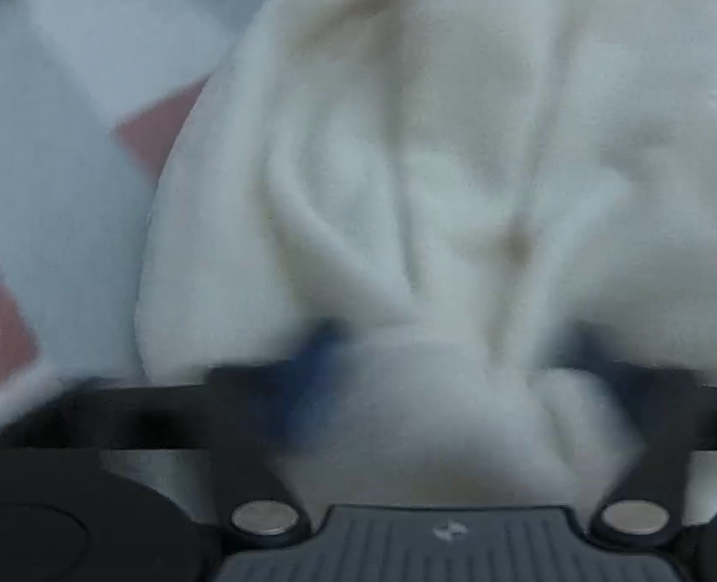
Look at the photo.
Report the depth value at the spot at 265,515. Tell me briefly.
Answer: The estimated depth of the spot at 265,515 from the camera is 6.8 cm.
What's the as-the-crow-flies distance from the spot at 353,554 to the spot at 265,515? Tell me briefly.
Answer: The spot at 353,554 and the spot at 265,515 sit about 1.2 cm from each other.
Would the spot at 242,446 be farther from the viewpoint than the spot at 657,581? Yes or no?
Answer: Yes
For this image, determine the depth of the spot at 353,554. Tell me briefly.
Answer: The depth of the spot at 353,554 is 6.2 cm.
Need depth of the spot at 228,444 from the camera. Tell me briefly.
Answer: In camera coordinates, the spot at 228,444 has a depth of 8.2 cm.
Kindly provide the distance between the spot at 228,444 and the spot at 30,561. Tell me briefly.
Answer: The real-world distance between the spot at 228,444 and the spot at 30,561 is approximately 3.2 cm.
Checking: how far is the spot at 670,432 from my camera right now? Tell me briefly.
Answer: Seen from the camera, the spot at 670,432 lies at a depth of 7.8 cm.
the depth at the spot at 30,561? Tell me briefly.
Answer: Along the camera's viewing axis, the spot at 30,561 is 5.7 cm out.
